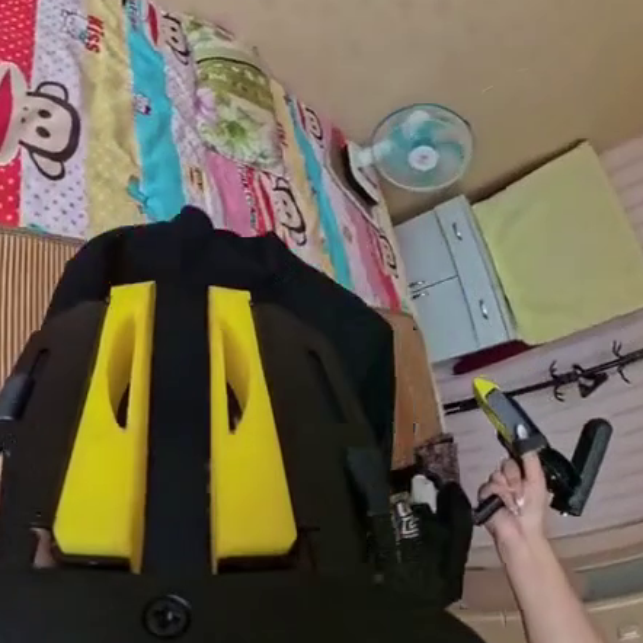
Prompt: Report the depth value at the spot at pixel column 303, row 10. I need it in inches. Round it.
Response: 42 inches

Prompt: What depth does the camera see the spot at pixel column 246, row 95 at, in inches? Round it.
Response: 40 inches

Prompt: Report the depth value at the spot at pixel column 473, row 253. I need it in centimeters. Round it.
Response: 255 centimeters

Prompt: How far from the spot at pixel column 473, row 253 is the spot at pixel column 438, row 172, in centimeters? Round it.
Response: 111 centimeters

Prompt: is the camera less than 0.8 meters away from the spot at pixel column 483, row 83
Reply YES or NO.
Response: NO

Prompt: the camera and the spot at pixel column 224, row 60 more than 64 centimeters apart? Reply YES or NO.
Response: YES

